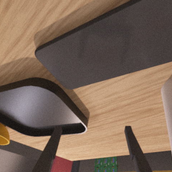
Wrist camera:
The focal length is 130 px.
### So how far is the tray located at <33, 108> from the phone located at <117, 43>? In mm, please. Leave out the unit.
202

### Quick one: depth of pixel <88, 84>? In mm, please. Leave out the unit.
172

### Depth to the tray located at <33, 108>, please. In mm, please. Leave out the unit.
252

### Seen from the camera, which is farther off, pixel <138, 8> or the phone located at <117, 43>?
phone located at <117, 43>

### Let me know the depth of pixel <130, 50>. In mm, please. Leave out the unit.
126

### Estimate the distance from the camera to pixel <27, 111>. In mm, please. Leave out the unit.
264

### What's the z-distance of pixel <49, 150> from the camera? In mm, please. Leave out the unit.
111

### Kindly provide the distance between pixel <130, 50> and pixel <27, 111>. In mm, please. Leave out the unit.
230

